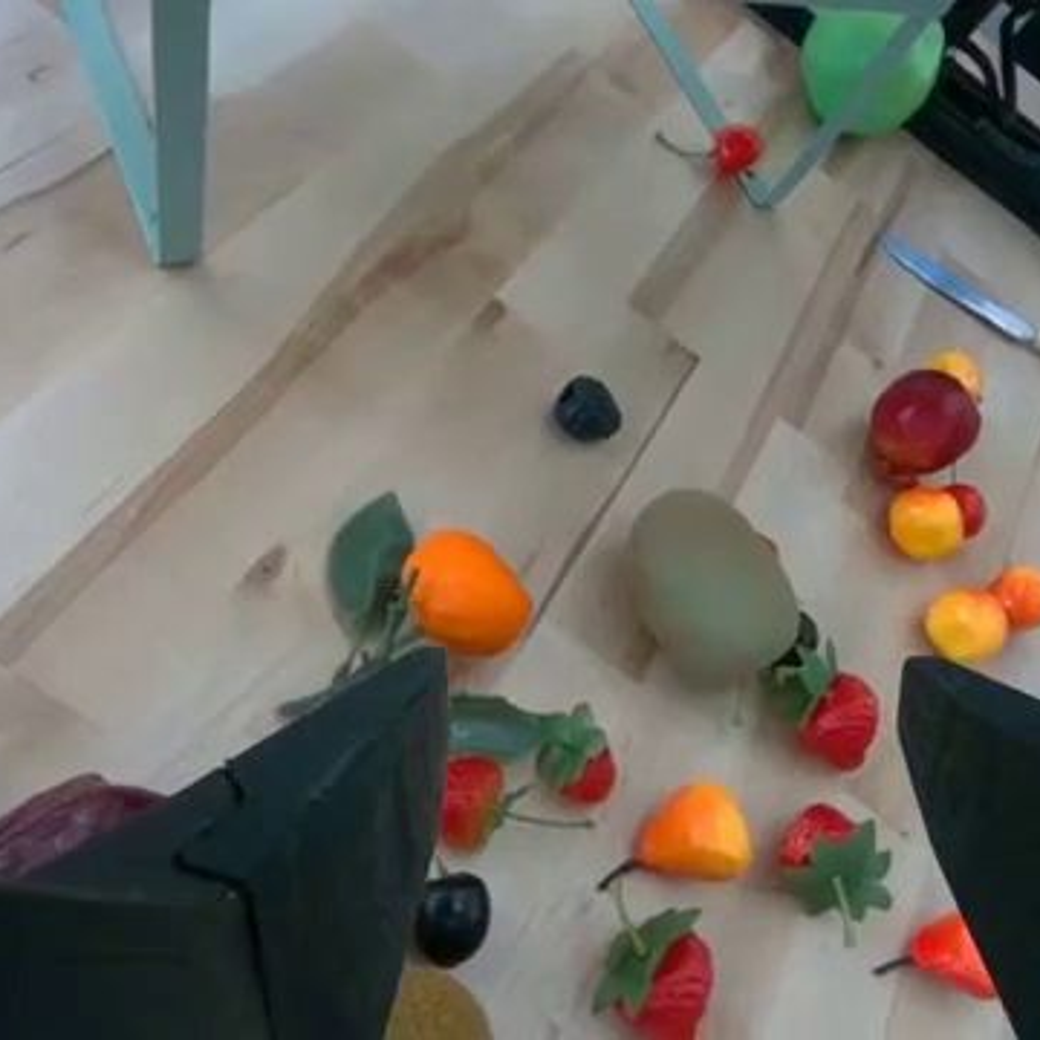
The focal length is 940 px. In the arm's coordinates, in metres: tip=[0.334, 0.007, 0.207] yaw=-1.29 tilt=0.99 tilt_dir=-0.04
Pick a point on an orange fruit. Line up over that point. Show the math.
Orange fruit: pixel (475, 605)
Where the gripper would land: (325, 942)
Offset right in the image ≈ 0.023 m
Offset up in the image ≈ 0.091 m
Image right, in the arm's axes = (cos(yaw), sin(yaw)) = (cos(-1.29), sin(-1.29)) = (0.277, -0.961)
Image up, in the arm's axes = (-sin(yaw), cos(yaw)) = (0.961, 0.277)
Move = offset right × image right + offset up × image up = 0.023 × (0.277, -0.961) + 0.091 × (0.961, 0.277) = (0.094, 0.003) m
Target = tip + move = (0.334, 0.007) + (0.094, 0.003) = (0.428, 0.010) m
Distance to move = √(0.094² + 0.003²) = 0.094 m
Lined up already (within 0.02 m)? 0.094 ≥ 0.02, so no
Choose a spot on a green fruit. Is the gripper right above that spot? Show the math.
Green fruit: pixel (712, 590)
Where the gripper would land: (325, 942)
Offset right in the image ≈ 0.104 m
Offset up in the image ≈ 0.113 m
Image right, in the arm's axes = (cos(yaw), sin(yaw)) = (cos(-1.29), sin(-1.29)) = (0.277, -0.961)
Image up, in the arm's axes = (-sin(yaw), cos(yaw)) = (0.961, 0.277)
Move = offset right × image right + offset up × image up = 0.104 × (0.277, -0.961) + 0.113 × (0.961, 0.277) = (0.137, -0.069) m
Target = tip + move = (0.334, 0.007) + (0.137, -0.069) = (0.471, -0.062) m
Distance to move = √(0.137² + (-0.069)²) = 0.153 m
Lined up (within 0.02 m)? 0.153 ≥ 0.02, so no
